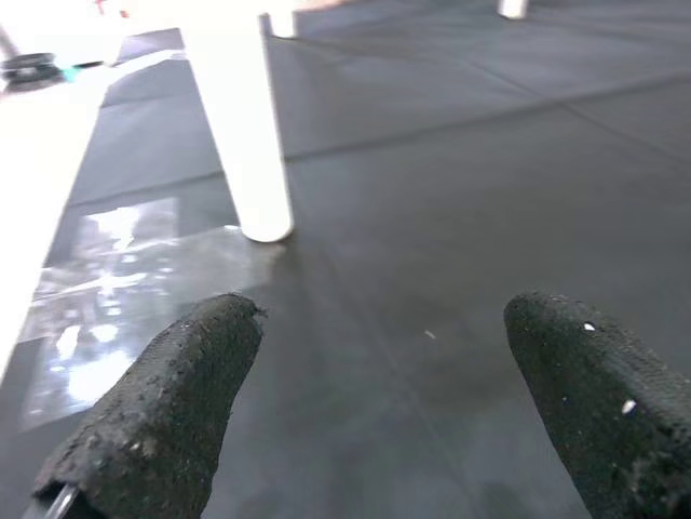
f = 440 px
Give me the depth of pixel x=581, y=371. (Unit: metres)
approx. 0.074 m
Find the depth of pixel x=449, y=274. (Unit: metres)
approx. 0.252 m
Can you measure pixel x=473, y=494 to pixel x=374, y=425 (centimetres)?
approx. 4.5 cm
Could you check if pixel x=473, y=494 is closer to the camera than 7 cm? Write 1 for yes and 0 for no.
0
